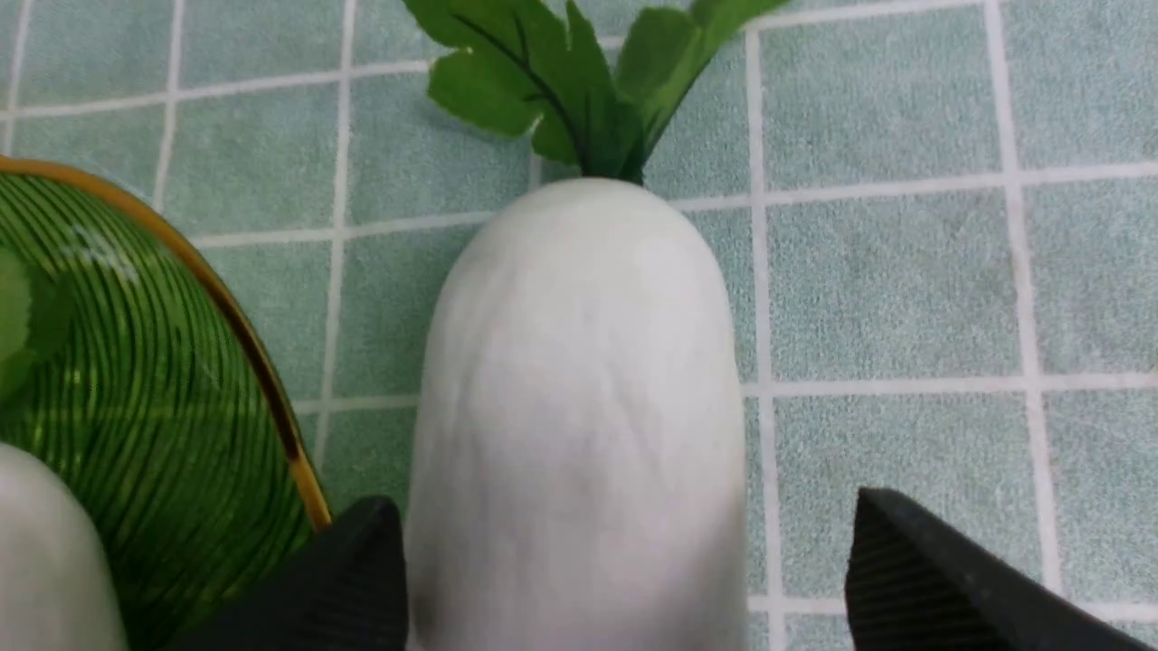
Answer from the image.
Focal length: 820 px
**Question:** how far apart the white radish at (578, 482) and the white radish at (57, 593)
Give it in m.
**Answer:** approx 0.095 m

